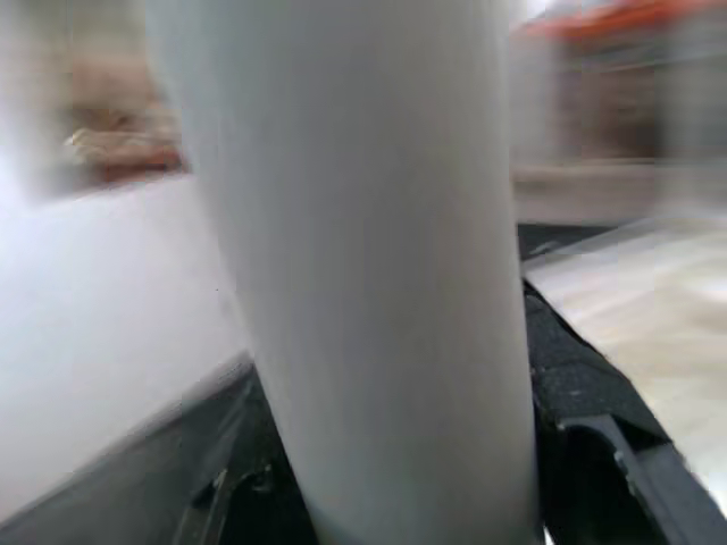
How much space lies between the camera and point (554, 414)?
5.5 centimetres

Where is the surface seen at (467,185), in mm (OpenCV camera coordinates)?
(12, -10, 55)

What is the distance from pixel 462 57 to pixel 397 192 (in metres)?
0.017

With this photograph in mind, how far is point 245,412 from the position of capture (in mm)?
63

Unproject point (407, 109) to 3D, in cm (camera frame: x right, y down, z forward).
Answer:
(0.5, -1.7, 5.0)

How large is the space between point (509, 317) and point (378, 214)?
20mm

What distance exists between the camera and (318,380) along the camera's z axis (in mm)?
52

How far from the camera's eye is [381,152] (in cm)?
5.0

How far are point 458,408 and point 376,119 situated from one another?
0.033 meters

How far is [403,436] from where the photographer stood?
0.052 meters

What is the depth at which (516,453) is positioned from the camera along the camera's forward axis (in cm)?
5.7

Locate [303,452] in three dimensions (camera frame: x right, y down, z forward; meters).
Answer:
(-0.007, 0.023, 0.056)

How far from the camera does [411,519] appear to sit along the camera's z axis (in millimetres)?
55

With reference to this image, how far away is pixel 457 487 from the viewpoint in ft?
0.180

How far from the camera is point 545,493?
61 millimetres
